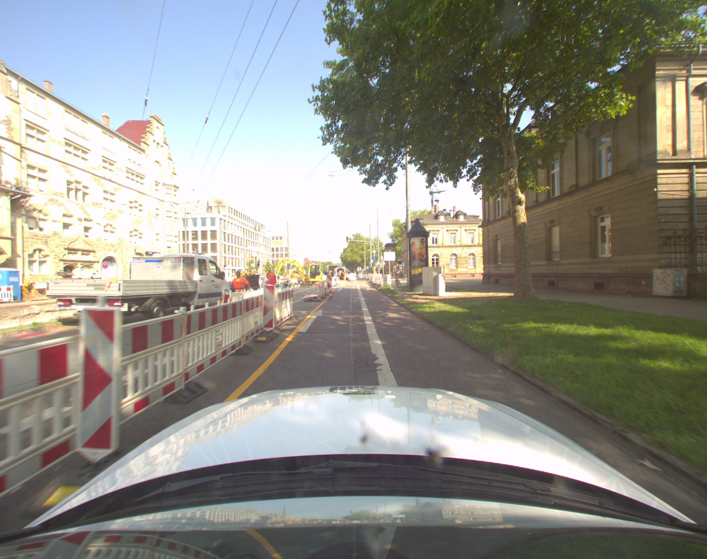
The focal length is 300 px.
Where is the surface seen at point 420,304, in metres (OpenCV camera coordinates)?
(2.90, 1.05, 12.94)

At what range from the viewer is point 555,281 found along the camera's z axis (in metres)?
18.4

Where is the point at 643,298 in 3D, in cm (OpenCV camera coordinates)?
(1102, 72, 1152)

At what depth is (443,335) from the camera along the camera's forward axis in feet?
24.8

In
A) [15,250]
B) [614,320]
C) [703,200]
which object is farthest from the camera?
[15,250]

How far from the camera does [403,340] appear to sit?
6916 mm

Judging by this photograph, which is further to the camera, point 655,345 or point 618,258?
point 618,258

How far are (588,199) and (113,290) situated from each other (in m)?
20.5

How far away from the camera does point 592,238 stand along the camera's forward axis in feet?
50.5

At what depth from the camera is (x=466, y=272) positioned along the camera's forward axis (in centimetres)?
5506

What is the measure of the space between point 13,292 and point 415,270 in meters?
26.6

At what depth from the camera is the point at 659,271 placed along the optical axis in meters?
11.7

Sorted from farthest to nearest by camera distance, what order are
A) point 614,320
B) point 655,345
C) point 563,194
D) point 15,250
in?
point 15,250
point 563,194
point 614,320
point 655,345

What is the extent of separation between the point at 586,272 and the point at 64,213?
42883mm

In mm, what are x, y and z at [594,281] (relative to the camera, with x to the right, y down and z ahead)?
(12115, 119, 15200)

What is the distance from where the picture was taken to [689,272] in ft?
36.5

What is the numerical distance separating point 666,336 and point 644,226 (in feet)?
33.4

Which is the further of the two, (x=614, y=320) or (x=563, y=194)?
(x=563, y=194)

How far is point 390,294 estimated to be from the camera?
19648 millimetres

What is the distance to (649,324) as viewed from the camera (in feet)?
21.4

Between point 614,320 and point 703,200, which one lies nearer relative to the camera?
point 614,320

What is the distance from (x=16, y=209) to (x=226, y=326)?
106 ft

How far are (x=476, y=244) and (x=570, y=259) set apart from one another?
1561 inches
